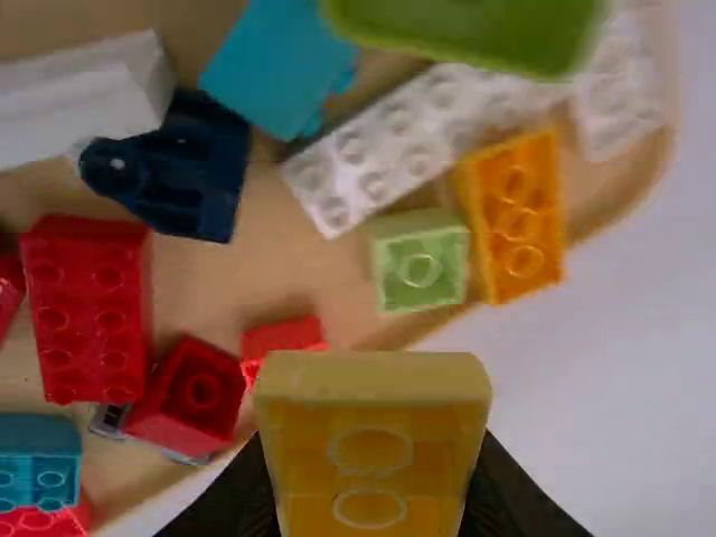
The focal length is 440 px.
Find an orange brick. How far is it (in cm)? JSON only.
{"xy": [516, 218], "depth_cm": 16.2}
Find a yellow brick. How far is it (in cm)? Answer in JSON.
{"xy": [375, 436], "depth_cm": 6.6}
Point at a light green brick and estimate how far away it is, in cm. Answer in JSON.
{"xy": [418, 260], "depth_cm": 15.9}
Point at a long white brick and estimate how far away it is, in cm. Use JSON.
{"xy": [392, 145], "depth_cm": 14.6}
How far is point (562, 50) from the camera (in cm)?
10.4
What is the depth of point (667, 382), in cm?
27.4
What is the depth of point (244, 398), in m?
0.188
